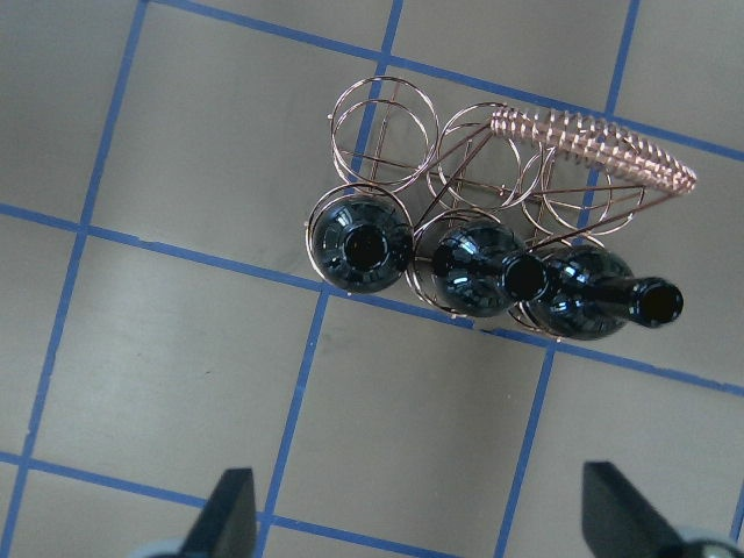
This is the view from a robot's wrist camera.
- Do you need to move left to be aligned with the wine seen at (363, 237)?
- Yes.
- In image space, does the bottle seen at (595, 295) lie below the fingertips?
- No.
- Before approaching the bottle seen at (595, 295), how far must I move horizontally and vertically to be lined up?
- It needs 0.129 meters to the right and 0.031 meters up.
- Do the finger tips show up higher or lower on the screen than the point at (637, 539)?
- In the picture, the finger tips appear higher than the point at (637, 539).
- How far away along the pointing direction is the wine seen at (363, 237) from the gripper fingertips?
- Around 0.129 meters to go.
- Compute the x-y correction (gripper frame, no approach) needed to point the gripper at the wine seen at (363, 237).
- To center the wine seen at (363, 237) on the tool axis, the gripper moves 0.018 meters to the left and 0.069 meters up.
